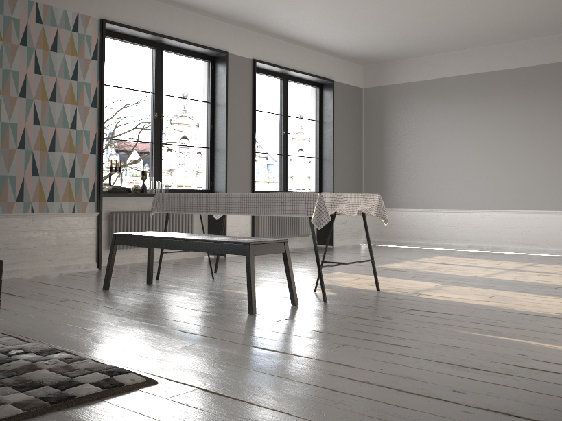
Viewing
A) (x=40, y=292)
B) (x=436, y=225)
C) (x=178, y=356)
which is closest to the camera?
(x=178, y=356)

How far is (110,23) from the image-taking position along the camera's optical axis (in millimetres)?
6401

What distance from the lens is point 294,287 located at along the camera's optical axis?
424 centimetres

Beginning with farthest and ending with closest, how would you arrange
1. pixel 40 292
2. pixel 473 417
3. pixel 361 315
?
pixel 40 292 → pixel 361 315 → pixel 473 417

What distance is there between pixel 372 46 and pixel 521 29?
207 centimetres

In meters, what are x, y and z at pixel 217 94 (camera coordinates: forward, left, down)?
(7.79, 0.82, -1.50)

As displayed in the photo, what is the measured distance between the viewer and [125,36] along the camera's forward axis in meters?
6.81

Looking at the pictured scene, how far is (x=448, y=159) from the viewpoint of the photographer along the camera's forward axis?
29.9 feet

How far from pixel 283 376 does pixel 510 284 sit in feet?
11.1

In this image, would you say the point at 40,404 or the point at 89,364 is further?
the point at 89,364

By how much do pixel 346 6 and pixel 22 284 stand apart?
453 centimetres

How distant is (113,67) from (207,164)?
122 ft

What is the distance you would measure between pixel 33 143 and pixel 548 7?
5.84 m

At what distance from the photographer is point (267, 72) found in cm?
860

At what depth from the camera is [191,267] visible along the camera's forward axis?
6587mm

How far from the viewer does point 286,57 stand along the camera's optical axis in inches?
339

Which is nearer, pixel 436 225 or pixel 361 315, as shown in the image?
pixel 361 315

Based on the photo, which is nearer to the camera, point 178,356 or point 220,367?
point 220,367

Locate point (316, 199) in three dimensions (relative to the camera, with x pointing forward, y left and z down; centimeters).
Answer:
(433, -26, -8)

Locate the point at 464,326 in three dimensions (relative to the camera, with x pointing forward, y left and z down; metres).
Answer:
(3.53, -1.07, 0.67)

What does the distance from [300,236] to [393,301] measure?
4849 mm

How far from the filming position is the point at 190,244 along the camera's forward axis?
4.35 metres

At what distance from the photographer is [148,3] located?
268 inches
